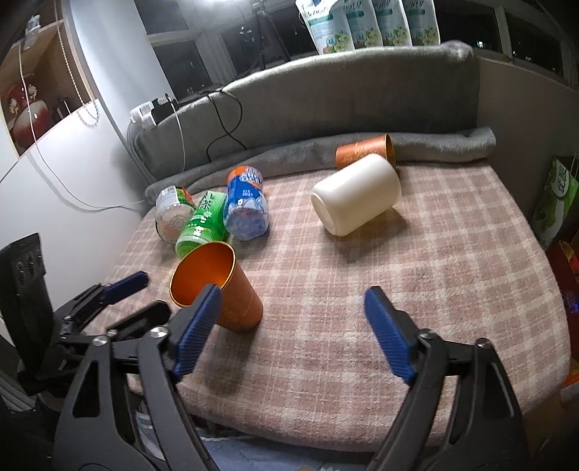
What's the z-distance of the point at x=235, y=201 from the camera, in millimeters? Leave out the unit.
287
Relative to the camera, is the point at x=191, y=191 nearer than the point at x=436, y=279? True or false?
false
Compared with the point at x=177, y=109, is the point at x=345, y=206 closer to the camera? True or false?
true
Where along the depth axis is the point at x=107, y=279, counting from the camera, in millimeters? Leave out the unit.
377
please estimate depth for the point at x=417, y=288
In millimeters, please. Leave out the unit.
190
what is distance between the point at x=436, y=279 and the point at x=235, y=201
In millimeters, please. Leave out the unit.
257
